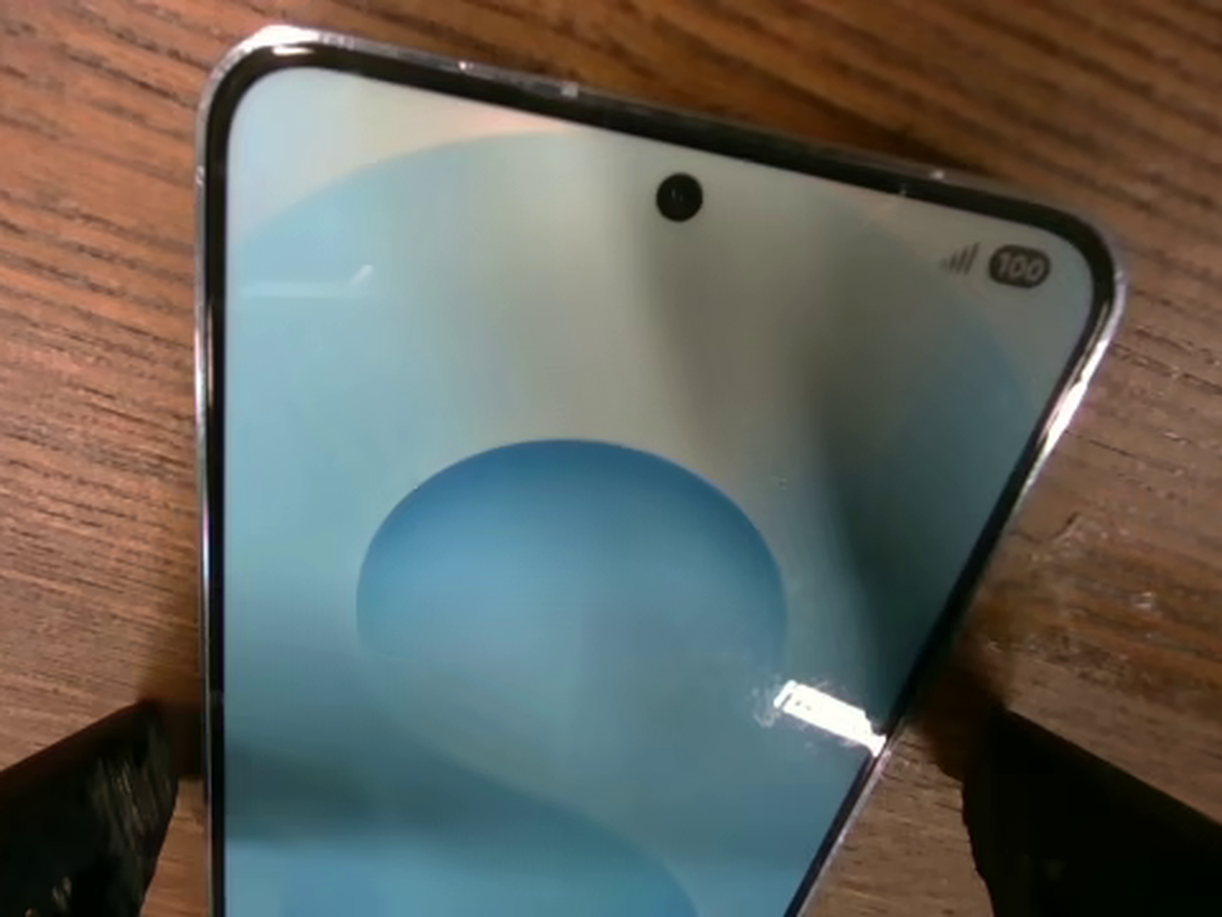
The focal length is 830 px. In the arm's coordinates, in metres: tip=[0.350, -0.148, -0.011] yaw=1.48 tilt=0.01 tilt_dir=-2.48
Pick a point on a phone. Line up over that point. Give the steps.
Phone: pixel (645, 360)
Spot straight below the gripper: (573, 752)
Gap right in the image ≈ 0.006 m
Gap up in the image ≈ 0.048 m
Image right, in the arm's axes = (cos(yaw), sin(yaw)) = (cos(1.48), sin(1.48)) = (0.091, 0.996)
Image up, in the arm's axes = (-sin(yaw), cos(yaw)) = (-0.996, 0.091)
Move = gap right · image right + gap up · image up = 0.006 · (0.091, 0.996) + 0.048 · (-0.996, 0.091) = (-0.047, 0.010) m
Target = tip + move = (0.350, -0.148) + (-0.047, 0.010) = (0.303, -0.138) m
Length of the move = √((-0.047)² + 0.010²) = 0.048 m
Lined up already (within 0.02 m)? 0.048 ≥ 0.02, so no
